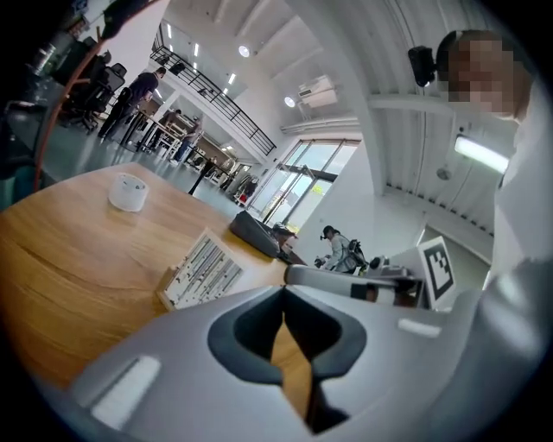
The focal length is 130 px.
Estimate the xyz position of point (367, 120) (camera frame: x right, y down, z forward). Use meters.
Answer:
(1.126, -1.271, 1.218)

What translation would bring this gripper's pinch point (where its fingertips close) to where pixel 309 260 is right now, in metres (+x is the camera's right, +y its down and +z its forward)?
(0.684, 0.839, 2.690)

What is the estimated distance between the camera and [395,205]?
6.937 feet

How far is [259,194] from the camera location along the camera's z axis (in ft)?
15.712

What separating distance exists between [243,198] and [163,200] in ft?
14.660

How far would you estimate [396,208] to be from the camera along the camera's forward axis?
6.844 feet

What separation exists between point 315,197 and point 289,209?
0.905 m

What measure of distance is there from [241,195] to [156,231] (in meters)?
4.640

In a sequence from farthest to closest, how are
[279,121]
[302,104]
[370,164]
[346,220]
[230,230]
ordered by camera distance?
1. [279,121]
2. [302,104]
3. [346,220]
4. [370,164]
5. [230,230]

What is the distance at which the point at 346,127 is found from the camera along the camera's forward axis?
370.7cm

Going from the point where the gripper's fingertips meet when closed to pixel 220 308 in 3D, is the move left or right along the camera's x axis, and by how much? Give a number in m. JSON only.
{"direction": "left", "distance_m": 0.042}

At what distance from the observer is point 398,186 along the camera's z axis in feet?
6.746

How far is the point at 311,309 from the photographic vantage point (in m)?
0.070

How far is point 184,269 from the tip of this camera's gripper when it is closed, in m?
0.156

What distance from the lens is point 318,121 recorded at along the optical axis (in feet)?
13.892

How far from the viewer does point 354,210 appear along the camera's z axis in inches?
104.26

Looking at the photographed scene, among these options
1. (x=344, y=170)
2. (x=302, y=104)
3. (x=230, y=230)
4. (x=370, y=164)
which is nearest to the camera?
(x=230, y=230)

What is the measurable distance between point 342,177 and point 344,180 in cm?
14.0

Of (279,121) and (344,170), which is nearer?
(344,170)

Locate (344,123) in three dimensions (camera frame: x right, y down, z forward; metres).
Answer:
(2.208, -3.293, 3.521)

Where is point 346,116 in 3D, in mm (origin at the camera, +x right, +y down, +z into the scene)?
(2259, -3441, 3360)

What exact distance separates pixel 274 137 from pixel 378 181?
517.6cm

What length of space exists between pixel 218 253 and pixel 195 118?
661.6cm

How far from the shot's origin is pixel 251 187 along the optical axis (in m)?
4.803

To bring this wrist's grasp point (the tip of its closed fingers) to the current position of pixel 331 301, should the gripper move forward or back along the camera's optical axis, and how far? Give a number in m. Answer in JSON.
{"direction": "back", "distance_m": 0.040}

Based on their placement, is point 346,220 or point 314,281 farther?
point 346,220

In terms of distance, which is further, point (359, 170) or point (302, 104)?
point (302, 104)
